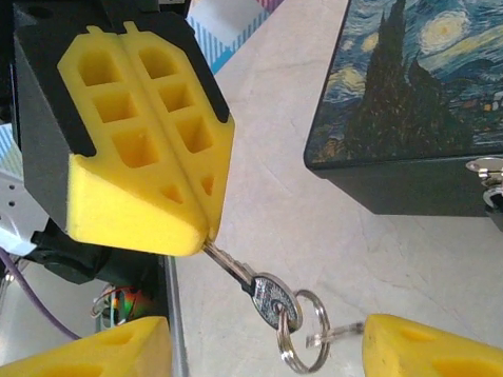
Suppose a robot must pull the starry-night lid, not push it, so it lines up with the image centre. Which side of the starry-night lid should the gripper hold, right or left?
Left
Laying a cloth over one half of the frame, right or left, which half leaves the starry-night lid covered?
Right
